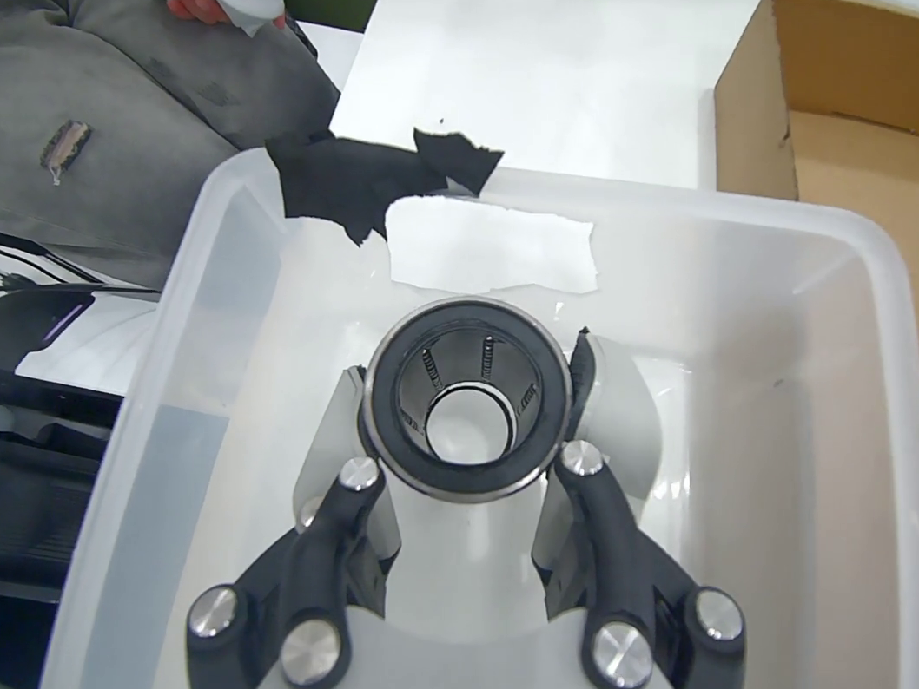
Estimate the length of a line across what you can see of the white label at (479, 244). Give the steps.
Real size ≈ 7.0 cm
Edge pixels: (388, 244), (590, 246)
Apparent size = √((590 − 388)² + (246 − 244)²) = 202 px
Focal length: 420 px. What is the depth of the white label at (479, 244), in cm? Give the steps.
Depth = focal length × real size ÷ apparent size = 420 × 7.0 ÷ 202 = 14.6 cm
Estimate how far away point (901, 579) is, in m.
0.087
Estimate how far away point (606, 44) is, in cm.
26.7
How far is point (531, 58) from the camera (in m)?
0.265
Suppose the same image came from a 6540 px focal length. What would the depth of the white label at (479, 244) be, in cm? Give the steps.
Depth = focal length × real size ÷ apparent size = 6540 × 7.0 ÷ 202 = 226.6 cm
